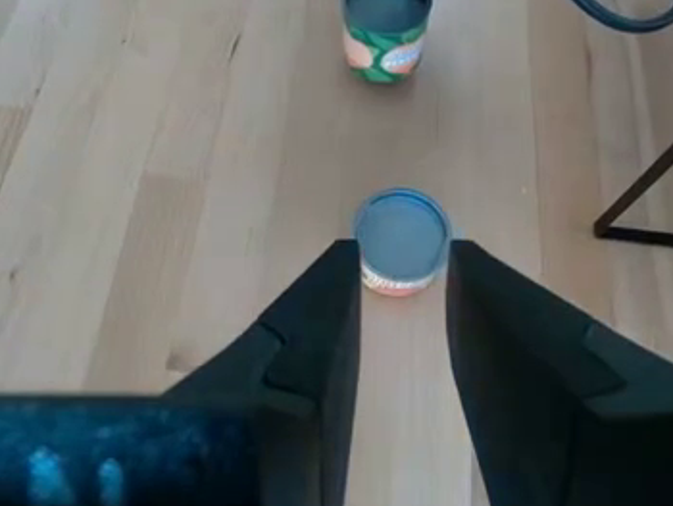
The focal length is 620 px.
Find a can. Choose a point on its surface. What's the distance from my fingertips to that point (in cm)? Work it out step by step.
Where the fingertips would meet: at (388, 274), depth ~ 10.9 cm
Can: at (383, 8), depth ~ 44.5 cm
Forward = object depth - fingertip depth = 44.5 - 10.9 = 33.6 cm
Right of the fingertips ~ 2.9 cm
Down from the fingertips ~ -13.4 cm
Total distance = sqrt(forward**2 + right**2 + down**2) = sqrt(33.6**2 + 2.9**2 + (-13.4)**2) = 36.3 cm
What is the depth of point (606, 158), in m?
0.466
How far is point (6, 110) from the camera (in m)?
0.461
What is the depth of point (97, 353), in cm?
37.9
